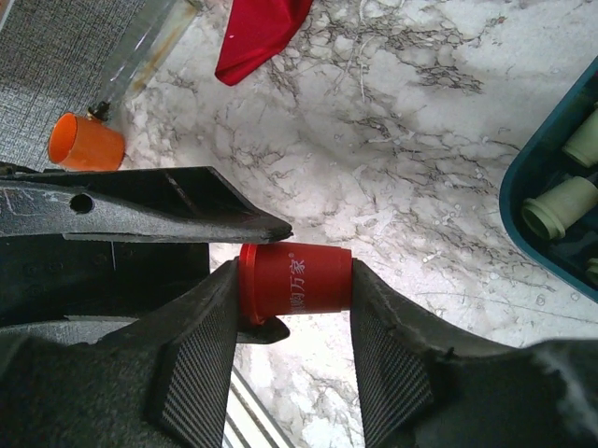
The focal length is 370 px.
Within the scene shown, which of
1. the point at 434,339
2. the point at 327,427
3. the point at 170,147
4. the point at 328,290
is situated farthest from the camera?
the point at 170,147

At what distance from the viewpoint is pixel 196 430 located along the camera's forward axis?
83mm

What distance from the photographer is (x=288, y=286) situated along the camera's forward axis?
13.3 centimetres

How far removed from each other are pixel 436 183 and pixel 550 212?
10.1 cm

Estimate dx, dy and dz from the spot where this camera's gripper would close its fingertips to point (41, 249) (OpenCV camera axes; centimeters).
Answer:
(-10.7, -0.8, 0.8)

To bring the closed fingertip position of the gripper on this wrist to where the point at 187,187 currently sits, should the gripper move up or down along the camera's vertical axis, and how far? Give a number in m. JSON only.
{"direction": "up", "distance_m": 0.037}

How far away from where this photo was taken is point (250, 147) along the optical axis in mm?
469

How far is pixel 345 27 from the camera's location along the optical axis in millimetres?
423

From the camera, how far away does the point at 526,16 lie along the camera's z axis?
320 mm

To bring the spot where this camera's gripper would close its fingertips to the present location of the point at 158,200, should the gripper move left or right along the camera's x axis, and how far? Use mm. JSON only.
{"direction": "left", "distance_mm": 62}

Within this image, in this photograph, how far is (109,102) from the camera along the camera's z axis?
2.202ft

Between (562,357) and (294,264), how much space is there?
105 mm

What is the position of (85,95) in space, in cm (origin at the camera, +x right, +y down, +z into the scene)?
(-38.8, -23.5, 65.4)

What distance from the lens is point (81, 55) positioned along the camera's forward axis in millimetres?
613

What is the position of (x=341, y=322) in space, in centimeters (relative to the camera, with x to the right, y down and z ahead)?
(4.0, 9.6, 36.4)

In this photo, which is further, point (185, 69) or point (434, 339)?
point (185, 69)

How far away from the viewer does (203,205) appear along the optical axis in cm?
16.8

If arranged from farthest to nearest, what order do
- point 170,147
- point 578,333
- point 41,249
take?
point 170,147 → point 578,333 → point 41,249

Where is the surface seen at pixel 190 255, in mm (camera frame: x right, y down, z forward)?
(-60, 16, 197)

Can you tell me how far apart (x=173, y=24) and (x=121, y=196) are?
0.565 meters

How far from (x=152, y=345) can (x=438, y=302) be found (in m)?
0.296

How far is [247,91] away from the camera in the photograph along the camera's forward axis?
0.490 meters

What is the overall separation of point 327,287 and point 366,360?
0.034m

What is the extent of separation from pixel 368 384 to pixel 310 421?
0.302 m

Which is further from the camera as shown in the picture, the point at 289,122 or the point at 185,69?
the point at 185,69

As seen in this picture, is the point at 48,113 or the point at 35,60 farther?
the point at 48,113

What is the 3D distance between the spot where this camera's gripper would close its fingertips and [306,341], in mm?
254
